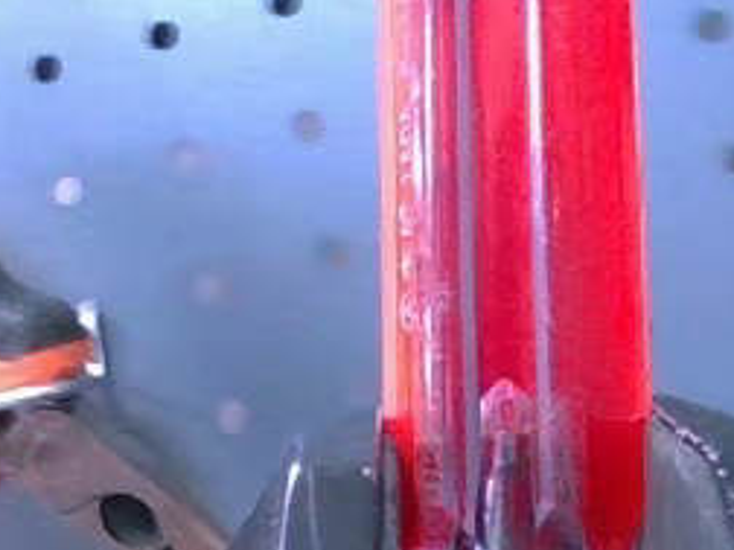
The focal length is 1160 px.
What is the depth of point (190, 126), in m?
0.210
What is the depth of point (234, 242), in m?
0.206
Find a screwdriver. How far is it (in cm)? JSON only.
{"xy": [514, 231], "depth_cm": 9.8}
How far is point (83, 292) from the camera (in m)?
0.211
